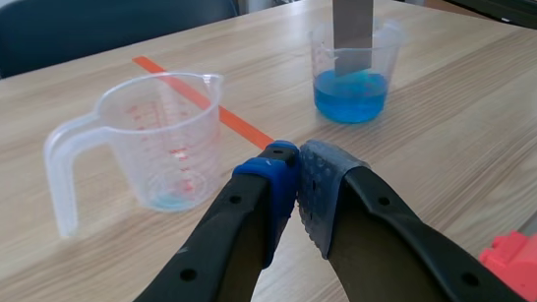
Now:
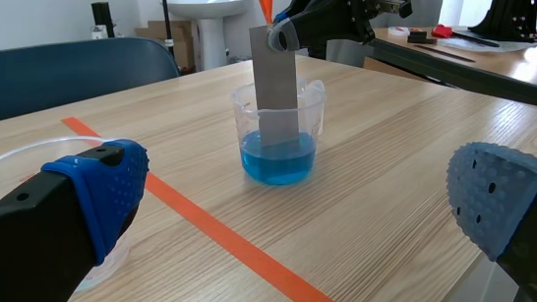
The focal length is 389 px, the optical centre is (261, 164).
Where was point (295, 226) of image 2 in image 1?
[370, 162]
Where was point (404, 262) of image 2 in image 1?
[478, 197]
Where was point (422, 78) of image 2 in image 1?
[491, 18]
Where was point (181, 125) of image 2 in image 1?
[248, 64]
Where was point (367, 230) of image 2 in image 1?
[440, 167]
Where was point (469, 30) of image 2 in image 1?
out of view
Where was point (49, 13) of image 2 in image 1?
out of view
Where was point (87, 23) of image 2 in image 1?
out of view
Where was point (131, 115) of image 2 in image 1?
[197, 54]
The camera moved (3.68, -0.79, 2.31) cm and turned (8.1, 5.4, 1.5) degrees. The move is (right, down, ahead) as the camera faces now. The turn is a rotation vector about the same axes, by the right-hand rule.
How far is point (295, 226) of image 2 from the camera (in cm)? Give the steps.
Same point in image 1: (370, 162)
Lens distortion: small
Corrected for the turn = (370, 162) rotated by (-8.1, -5.4, -1.5) degrees = (333, 214)
Parallax in x = 333 − 295 = 38 px
Pixels from centre = 333 − 261 = 72 px
Depth = (focal length × move right − pixels from centre × move ahead) ÷ parallax = (389 × 3.68 − 72 × 2.31) ÷ 38 = (1431.52 − 166.32) ÷ 38 = 1265.2 ÷ 38 = 33.3 cm
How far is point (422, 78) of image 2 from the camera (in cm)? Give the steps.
Same point in image 1: (491, 18)
Lens distortion: small
Corrected for the turn = (491, 18) rotated by (-8.1, -5.4, -1.5) degrees = (433, 78)
Parallax in x = 433 − 422 = 11 px
Pixels from centre = 433 − 261 = 172 px
Depth = (focal length × move right − pixels from centre × move ahead) ÷ parallax = (389 × 3.68 − 172 × 2.31) ÷ 11 = (1431.52 − 397.32) ÷ 11 = 1034.2 ÷ 11 = 94.0 cm
